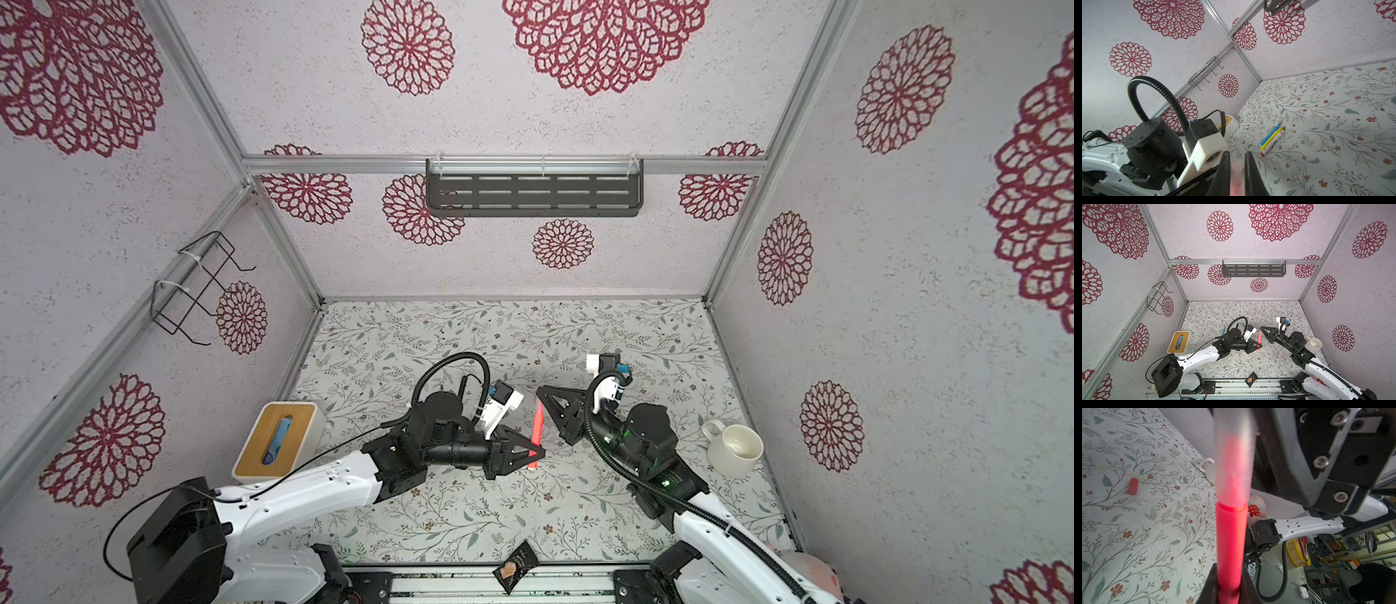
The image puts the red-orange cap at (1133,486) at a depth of 24 centimeters.
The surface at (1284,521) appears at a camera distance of 36 centimeters.
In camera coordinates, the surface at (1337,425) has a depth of 7 centimeters.
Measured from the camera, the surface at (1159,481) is 31 centimeters away.
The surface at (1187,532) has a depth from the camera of 30 centimeters.
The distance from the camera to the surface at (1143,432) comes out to 35 centimeters.
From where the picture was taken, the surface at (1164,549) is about 24 centimeters away.
